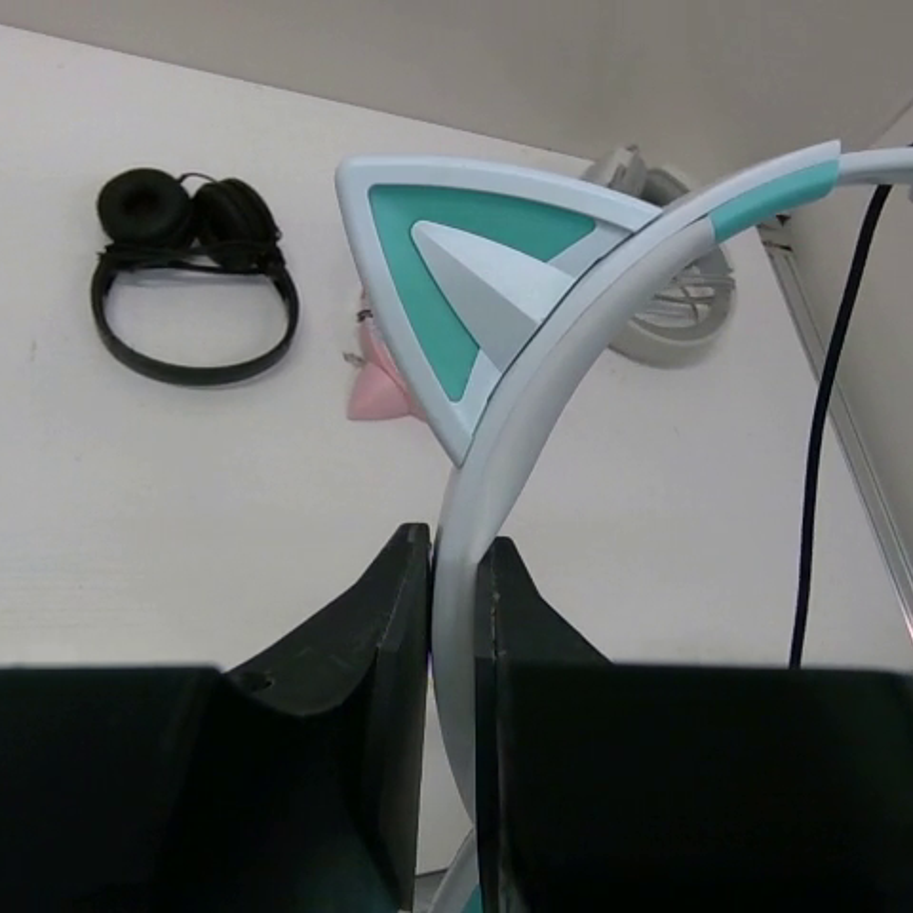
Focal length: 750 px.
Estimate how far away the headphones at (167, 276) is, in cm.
54.3
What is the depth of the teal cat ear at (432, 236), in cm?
12.5
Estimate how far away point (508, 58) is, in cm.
73.4
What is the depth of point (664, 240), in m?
0.120
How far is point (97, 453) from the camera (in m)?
0.510
